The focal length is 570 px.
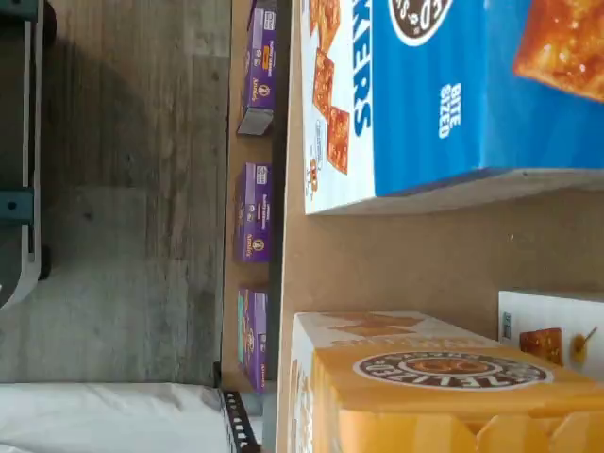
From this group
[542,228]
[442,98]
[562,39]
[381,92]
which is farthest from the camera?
[542,228]

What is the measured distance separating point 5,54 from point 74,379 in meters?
0.55

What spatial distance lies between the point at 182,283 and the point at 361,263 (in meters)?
0.74

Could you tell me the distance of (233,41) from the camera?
3.282 feet

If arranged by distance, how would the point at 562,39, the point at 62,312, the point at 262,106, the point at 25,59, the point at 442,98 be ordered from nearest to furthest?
the point at 562,39
the point at 442,98
the point at 25,59
the point at 262,106
the point at 62,312

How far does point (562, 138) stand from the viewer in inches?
5.08

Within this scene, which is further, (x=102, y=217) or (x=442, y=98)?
(x=102, y=217)

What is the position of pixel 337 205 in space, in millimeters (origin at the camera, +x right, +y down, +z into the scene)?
(13, -15, 263)

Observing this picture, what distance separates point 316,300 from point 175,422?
698 mm

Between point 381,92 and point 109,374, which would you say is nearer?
point 381,92

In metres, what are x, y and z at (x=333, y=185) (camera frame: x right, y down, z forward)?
(0.011, -0.024, 0.266)

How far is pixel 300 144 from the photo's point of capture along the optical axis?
337mm

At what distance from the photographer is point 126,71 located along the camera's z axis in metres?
1.02

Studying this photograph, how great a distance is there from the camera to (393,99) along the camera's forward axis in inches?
7.40

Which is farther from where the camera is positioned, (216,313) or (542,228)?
(216,313)

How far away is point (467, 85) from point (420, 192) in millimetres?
56

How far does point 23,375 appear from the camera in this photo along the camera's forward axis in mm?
965

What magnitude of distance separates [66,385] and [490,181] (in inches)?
37.67

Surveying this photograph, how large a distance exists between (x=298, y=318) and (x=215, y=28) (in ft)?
2.87

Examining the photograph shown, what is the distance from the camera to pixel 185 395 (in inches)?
37.92

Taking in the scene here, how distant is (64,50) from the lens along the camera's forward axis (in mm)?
1000

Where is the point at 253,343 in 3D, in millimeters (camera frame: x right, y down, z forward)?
(-79, 148, 792)

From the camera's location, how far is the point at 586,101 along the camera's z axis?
0.424ft
